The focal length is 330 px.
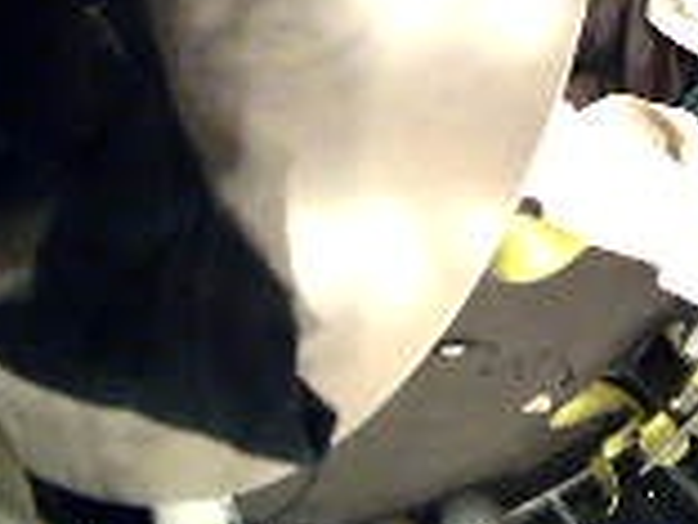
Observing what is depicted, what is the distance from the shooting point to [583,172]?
20.0 cm

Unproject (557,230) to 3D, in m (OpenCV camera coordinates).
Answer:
(0.381, -0.043, 0.546)

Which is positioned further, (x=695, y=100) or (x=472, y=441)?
(x=472, y=441)

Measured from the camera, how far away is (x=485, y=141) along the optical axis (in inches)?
5.45

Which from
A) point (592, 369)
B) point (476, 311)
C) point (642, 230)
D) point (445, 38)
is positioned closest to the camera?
point (445, 38)

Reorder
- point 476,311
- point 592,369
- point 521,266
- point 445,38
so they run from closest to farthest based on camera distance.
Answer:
point 445,38, point 521,266, point 476,311, point 592,369

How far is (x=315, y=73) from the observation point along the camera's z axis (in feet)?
0.381

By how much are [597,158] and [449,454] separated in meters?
2.305

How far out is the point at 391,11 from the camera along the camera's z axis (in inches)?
4.10

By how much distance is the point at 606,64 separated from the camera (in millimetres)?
284

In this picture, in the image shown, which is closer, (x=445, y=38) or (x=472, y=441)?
(x=445, y=38)

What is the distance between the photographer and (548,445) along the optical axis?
2.477 meters

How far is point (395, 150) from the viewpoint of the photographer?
0.137 metres

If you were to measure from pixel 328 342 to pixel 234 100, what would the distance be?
12.8cm

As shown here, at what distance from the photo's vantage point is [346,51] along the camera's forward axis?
112mm

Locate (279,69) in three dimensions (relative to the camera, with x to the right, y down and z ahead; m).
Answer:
(-0.030, -0.068, 0.114)

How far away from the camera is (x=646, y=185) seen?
188 millimetres

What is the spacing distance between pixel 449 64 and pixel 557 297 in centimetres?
157.1

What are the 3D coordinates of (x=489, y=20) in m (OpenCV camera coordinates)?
(0.054, -0.100, 0.107)

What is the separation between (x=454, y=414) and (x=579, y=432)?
1855mm

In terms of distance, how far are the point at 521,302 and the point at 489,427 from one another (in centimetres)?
106.2

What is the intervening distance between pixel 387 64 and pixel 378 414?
1684mm

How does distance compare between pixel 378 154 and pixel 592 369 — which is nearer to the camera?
pixel 378 154
